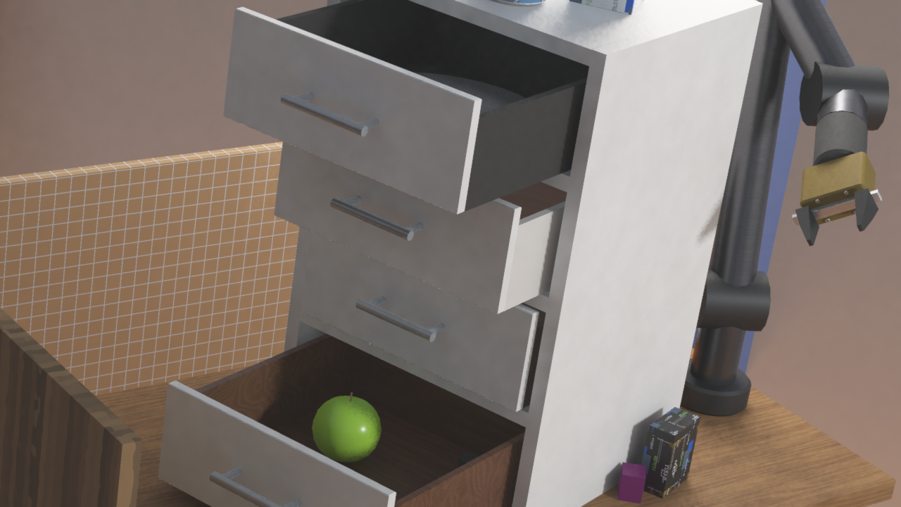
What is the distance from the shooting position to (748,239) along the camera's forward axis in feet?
9.028

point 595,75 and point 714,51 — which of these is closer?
point 595,75

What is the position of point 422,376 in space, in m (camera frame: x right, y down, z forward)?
(-0.031, 0.136, 2.485)

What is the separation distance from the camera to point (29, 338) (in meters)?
2.119

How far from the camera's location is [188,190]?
295.7 centimetres

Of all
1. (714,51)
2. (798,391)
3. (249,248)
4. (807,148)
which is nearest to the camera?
(714,51)

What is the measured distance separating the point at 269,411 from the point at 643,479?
434 mm

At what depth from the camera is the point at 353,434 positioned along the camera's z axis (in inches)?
98.04

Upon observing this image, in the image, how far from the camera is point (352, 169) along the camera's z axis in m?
2.225

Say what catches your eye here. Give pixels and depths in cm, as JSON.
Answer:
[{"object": "box", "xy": [669, 451], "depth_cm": 257.5}]

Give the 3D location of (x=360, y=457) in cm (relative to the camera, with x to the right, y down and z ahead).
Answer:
(-10.0, 22.8, 251.1)

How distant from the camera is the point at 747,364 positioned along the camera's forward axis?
4766 millimetres

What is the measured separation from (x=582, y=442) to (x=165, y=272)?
74.2 cm

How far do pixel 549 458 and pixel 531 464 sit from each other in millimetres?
32

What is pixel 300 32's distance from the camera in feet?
7.307

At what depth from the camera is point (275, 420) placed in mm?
2573

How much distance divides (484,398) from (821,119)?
0.527 meters

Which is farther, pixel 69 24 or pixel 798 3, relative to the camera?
pixel 69 24
